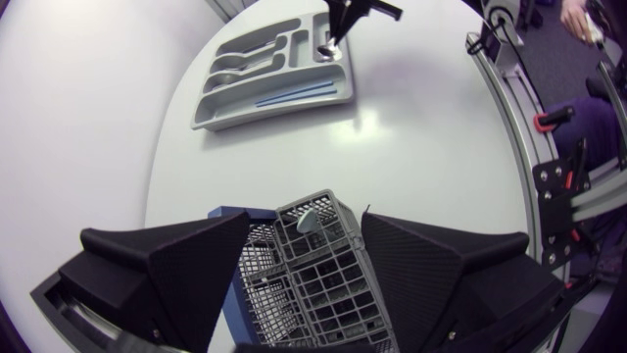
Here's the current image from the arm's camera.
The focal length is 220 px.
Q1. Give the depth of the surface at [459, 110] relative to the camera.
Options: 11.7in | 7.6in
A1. 11.7in

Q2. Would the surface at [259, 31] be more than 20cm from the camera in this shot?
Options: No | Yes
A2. Yes

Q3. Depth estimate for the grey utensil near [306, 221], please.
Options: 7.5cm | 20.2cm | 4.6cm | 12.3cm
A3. 20.2cm

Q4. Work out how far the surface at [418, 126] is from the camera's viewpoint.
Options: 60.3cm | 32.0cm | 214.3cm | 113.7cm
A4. 32.0cm

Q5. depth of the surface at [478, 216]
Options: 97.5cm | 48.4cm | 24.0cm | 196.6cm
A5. 24.0cm

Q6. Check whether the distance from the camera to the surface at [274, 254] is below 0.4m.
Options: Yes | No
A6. Yes

